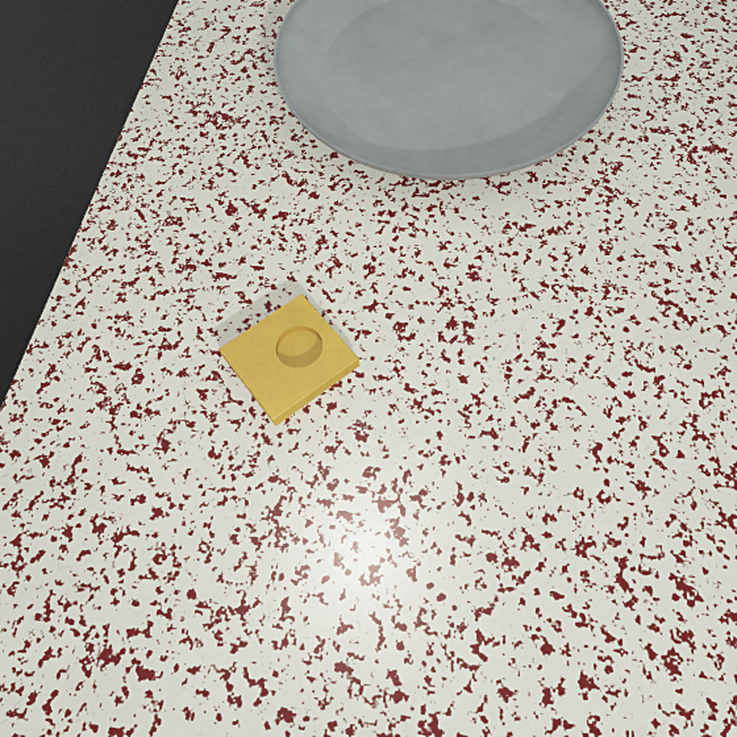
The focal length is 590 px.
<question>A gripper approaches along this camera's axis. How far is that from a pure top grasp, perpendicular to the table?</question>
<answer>about 25°</answer>
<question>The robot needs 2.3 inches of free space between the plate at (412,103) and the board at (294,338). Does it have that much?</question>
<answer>yes</answer>
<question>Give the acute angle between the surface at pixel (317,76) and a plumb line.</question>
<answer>about 74°</answer>
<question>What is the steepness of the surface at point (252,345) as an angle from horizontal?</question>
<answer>about 0°</answer>
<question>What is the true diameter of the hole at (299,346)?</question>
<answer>about 1.2 inches</answer>
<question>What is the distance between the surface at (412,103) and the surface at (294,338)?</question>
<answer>about 9.1 inches</answer>
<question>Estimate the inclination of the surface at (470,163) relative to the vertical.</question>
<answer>about 72°</answer>
